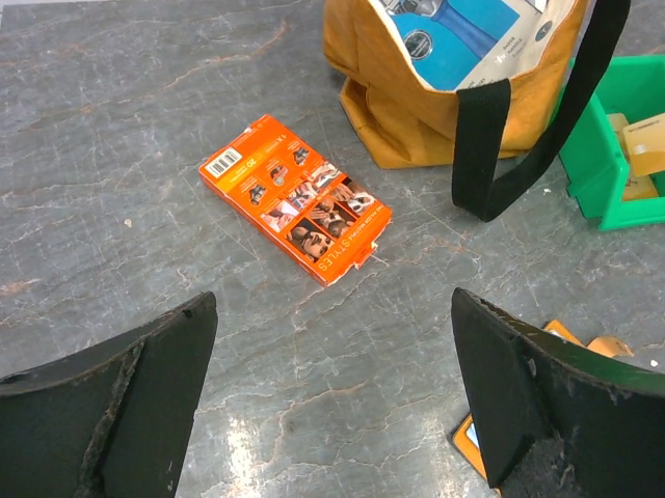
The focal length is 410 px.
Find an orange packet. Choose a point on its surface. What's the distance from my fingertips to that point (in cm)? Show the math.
Where the fingertips would meet: at (333, 304), depth ≈ 14.9 cm
Orange packet: at (317, 213), depth ≈ 39.8 cm
Forward = object depth − fingertip depth = 39.8 − 14.9 = 24.9 cm
Right of the fingertips ≈ -1.9 cm
Down from the fingertips ≈ -5.6 cm
Distance = √(forward² + right² + down²) = √(24.9² + (-1.9)² + (-5.6)²) = 25.6 cm
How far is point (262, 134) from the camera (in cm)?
42.9
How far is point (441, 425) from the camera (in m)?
0.356
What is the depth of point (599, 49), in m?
0.338
